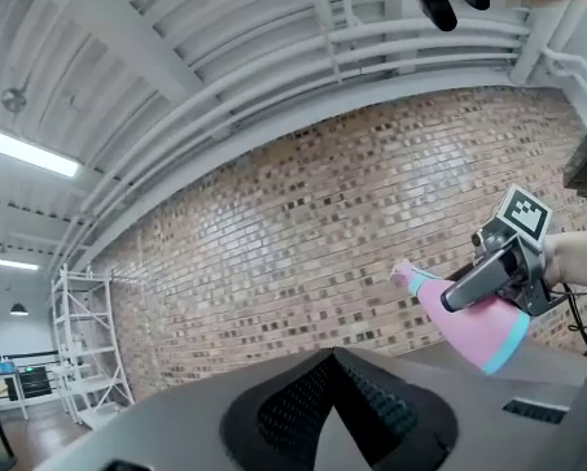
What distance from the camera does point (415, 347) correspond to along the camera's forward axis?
0.827m

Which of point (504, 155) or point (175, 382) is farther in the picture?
point (175, 382)

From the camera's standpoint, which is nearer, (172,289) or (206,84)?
(206,84)

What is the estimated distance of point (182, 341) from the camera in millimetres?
1485

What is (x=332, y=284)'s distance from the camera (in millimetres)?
1129

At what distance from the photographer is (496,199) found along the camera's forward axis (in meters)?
0.840

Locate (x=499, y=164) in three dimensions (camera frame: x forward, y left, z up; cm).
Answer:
(87.8, -142.4, 54.6)

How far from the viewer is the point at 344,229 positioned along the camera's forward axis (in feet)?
3.951

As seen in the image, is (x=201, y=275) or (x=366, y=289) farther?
(x=201, y=275)

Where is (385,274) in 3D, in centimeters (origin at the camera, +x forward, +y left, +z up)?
(101.7, -51.9, -22.3)

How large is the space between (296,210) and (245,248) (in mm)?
470

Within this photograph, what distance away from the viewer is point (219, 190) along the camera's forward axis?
70.58 inches

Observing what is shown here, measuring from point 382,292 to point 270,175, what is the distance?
121.5cm

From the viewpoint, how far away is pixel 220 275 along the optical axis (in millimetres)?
1502

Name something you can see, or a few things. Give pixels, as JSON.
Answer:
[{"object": "bottle", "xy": [487, 331]}]

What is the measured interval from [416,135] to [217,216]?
1.738 meters

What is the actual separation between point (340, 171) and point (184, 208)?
1.578m

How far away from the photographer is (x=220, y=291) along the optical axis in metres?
1.458
